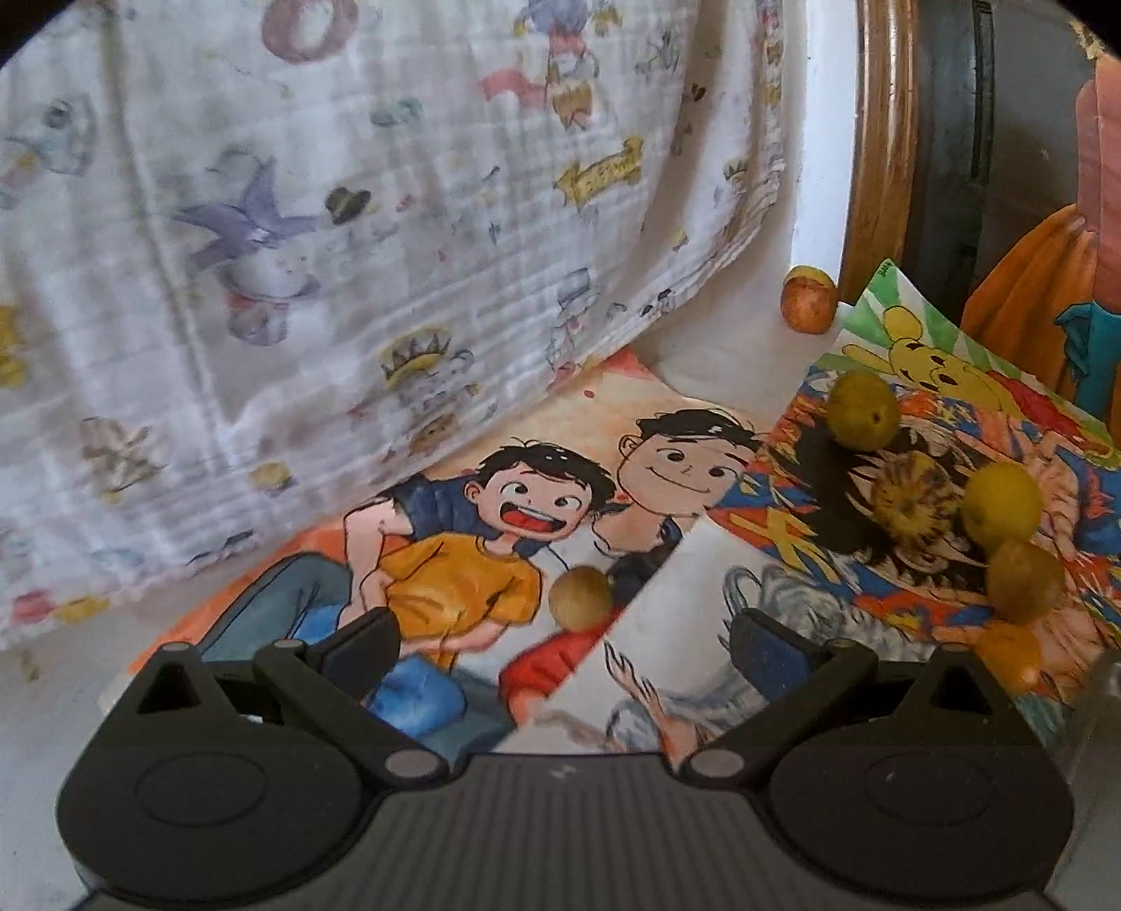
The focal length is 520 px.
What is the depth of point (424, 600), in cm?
22.2
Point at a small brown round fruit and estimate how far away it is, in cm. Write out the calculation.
Location: (581, 602)
Endpoints: (549, 605), (611, 592)
Span in pixels = √((611 − 549)² + (605 − 592)²) = 63 px
Actual span ≈ 2.5 cm
Depth = focal length × actual span / span in pixels = 520 × 2.5 / 63 = 20.6 cm
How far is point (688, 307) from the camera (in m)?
0.434
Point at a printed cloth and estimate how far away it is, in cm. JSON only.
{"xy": [301, 242], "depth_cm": 15.5}
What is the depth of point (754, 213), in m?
0.403
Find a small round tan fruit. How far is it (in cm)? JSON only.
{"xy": [862, 409], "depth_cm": 29.4}
